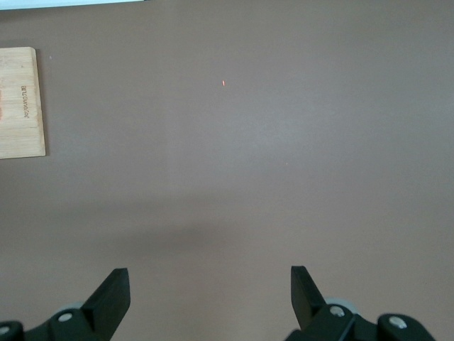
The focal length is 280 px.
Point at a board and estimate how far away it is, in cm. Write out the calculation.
Position in the image: (21, 115)
Opposite edges: (22, 47), (22, 157)
Span in the image = 157 - 47 = 110 px
Physical span ≈ 23.8 cm
Distance = focal length * physical span / span in the image = 280 * 23.8 / 110 = 60.6 cm
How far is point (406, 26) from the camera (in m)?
0.606
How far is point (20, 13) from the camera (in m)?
0.600
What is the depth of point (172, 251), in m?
0.634
